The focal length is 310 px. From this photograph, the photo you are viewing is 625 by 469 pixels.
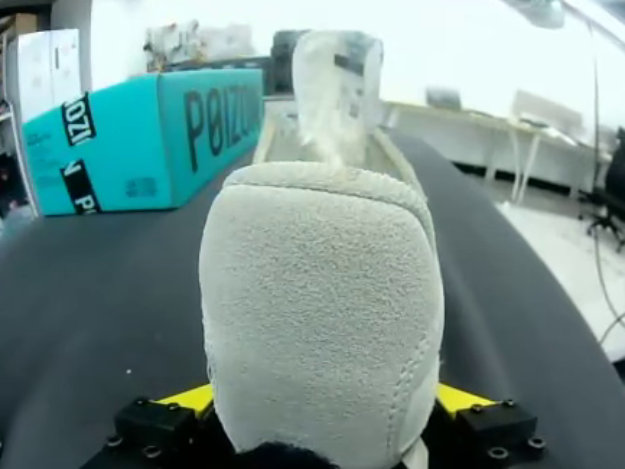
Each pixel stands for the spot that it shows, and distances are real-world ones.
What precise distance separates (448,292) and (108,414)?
23.5cm

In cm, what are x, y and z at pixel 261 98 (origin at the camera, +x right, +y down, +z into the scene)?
(-11.0, -29.4, 60.8)

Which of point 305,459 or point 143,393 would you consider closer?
point 305,459

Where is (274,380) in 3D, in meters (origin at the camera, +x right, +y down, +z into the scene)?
(-0.008, 0.030, 0.058)

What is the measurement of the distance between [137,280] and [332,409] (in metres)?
0.215

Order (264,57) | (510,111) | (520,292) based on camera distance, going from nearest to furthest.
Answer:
(520,292), (264,57), (510,111)

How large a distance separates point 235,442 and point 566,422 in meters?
0.175

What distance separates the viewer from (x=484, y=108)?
8.562 feet

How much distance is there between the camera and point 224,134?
0.440m

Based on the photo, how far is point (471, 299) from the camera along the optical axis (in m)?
0.198

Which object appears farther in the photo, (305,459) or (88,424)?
(88,424)

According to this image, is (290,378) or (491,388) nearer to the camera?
(290,378)

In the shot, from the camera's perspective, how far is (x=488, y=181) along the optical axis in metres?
2.858

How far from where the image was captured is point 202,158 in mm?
379

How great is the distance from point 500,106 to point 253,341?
3483 mm

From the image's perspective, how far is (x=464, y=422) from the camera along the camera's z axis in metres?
0.060

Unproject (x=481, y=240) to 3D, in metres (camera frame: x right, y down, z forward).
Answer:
(0.171, 0.002, 0.276)

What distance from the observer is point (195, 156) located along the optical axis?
35.8 centimetres

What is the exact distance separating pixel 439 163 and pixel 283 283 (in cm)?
53.8

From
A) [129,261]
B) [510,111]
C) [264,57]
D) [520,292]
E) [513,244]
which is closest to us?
[520,292]

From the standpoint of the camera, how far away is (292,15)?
2409 mm

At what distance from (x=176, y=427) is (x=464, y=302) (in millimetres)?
198

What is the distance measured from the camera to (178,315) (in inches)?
7.23
